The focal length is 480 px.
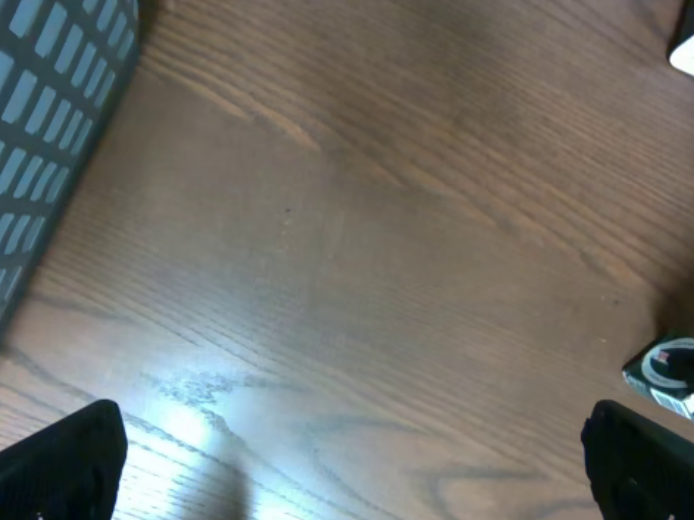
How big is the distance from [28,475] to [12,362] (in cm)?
36.6

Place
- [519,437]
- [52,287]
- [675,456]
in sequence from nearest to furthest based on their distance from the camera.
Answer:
[675,456] < [52,287] < [519,437]

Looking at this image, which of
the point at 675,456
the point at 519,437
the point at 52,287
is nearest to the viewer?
the point at 675,456

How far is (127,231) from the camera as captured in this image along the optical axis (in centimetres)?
37.8

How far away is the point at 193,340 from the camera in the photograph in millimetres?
382

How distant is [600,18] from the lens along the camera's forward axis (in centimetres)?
42.2

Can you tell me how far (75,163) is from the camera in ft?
1.128

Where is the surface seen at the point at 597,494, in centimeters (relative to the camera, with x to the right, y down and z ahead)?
(4.8, 4.5, 8.9)

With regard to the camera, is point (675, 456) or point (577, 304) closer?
point (675, 456)

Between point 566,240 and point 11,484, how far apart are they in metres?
0.425

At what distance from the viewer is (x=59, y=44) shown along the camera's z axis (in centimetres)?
24.8

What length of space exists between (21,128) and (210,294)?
17.7cm

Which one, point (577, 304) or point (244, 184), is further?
point (577, 304)

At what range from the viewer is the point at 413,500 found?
0.397 metres

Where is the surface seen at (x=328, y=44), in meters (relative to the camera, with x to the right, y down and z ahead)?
(-0.015, -0.179, 0.397)

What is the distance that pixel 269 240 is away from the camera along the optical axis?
0.389 metres

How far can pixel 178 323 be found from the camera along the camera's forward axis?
381 mm

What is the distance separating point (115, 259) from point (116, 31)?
166 millimetres

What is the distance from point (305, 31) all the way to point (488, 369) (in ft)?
1.060

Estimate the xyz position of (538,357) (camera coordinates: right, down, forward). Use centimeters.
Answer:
(16.6, 8.4, 41.1)

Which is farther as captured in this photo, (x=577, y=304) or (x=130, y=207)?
(x=577, y=304)

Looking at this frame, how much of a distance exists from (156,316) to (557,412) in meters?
0.347

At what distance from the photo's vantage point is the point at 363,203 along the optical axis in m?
0.398
